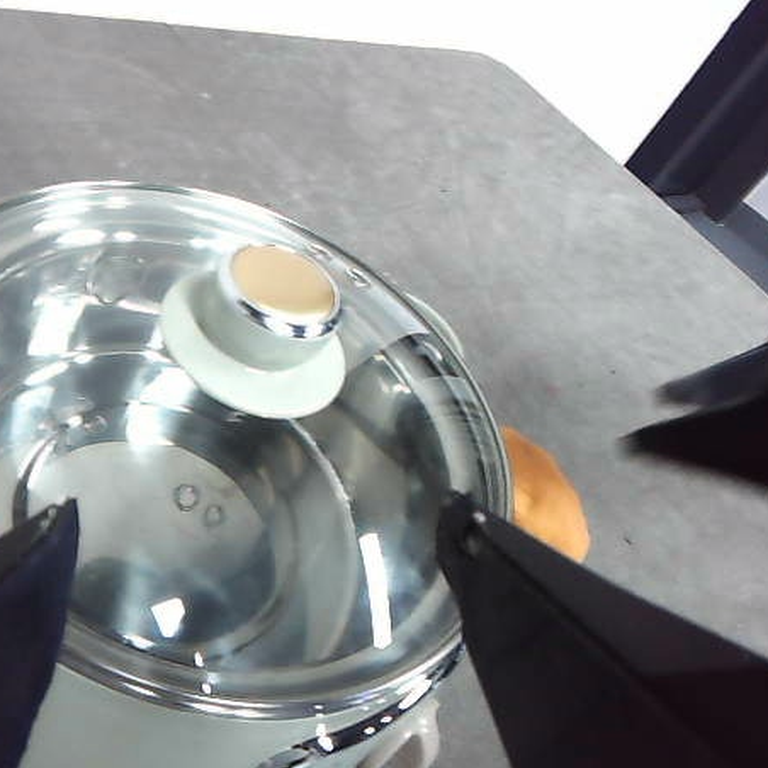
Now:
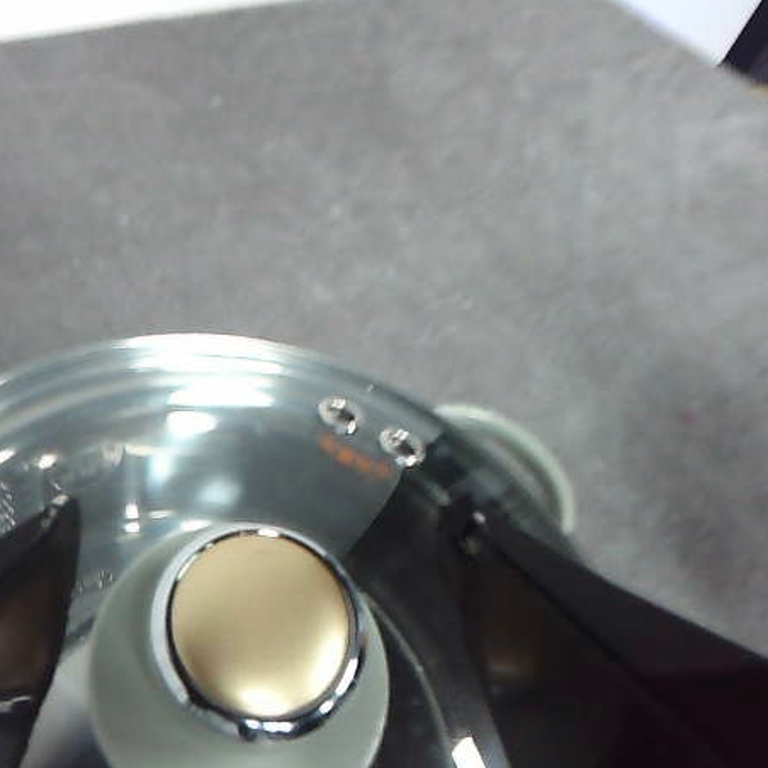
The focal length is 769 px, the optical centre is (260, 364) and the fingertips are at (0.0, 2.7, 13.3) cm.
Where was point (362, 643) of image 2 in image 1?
[340, 309]
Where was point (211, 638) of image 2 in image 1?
[255, 281]
